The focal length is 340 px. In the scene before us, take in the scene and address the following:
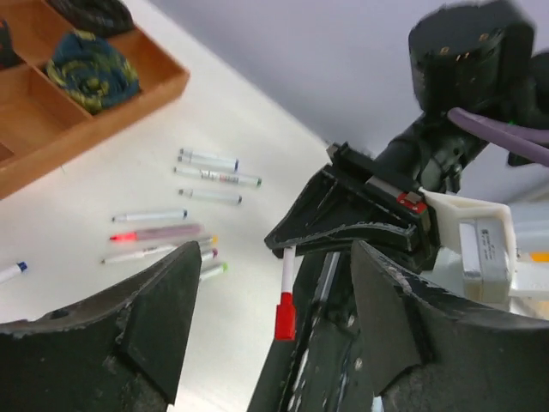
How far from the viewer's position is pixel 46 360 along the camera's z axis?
0.164ft

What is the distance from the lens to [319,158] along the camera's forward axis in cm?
63.6

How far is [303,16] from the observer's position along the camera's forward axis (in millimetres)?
592

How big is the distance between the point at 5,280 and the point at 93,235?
80mm

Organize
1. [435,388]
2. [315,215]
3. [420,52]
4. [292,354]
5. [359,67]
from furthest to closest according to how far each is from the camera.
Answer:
[359,67] > [292,354] > [315,215] > [420,52] > [435,388]

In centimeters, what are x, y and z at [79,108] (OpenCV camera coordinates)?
(-21.4, -10.3, 35.4)

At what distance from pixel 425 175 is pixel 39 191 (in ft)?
1.192

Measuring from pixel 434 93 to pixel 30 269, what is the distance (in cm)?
36.6

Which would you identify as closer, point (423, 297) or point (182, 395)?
point (423, 297)

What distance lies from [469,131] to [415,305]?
0.659 ft

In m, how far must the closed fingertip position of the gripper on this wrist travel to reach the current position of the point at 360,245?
0.038

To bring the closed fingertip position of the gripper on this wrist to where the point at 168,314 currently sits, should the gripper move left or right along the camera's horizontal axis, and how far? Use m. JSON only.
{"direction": "left", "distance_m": 0.032}

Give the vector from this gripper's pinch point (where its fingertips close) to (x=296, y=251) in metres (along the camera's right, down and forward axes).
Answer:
(0.016, 0.019, 0.130)

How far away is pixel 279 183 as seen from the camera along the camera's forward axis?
537 mm

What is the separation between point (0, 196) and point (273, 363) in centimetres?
32.6

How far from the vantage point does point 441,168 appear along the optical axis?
25.1 centimetres

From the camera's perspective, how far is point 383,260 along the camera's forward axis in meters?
0.115

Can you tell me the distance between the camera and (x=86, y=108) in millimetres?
358

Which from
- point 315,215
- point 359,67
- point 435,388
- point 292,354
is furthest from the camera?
point 359,67

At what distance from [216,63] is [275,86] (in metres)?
0.137

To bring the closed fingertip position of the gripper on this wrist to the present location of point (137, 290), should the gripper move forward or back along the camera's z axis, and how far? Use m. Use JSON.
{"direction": "back", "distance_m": 0.059}

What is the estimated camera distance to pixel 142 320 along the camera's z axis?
0.083 metres

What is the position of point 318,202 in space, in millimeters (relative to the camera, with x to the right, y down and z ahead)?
(32, -3, 278)

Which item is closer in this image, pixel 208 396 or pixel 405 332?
pixel 405 332

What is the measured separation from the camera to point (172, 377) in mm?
106

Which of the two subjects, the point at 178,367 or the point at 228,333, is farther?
the point at 228,333

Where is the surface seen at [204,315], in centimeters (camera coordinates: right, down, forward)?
(-8.2, 12.0, 36.5)
